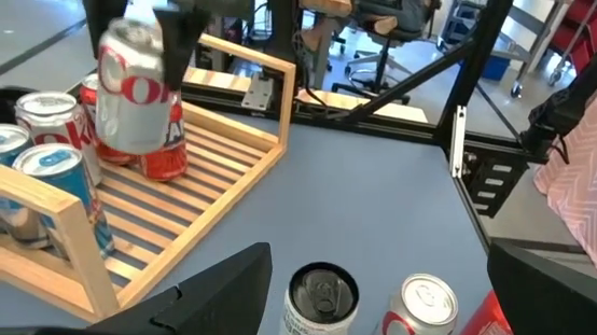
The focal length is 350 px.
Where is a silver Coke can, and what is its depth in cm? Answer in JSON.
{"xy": [135, 96], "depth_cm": 33.4}
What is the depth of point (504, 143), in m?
0.843
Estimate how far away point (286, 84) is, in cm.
52.4
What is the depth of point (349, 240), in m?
0.536
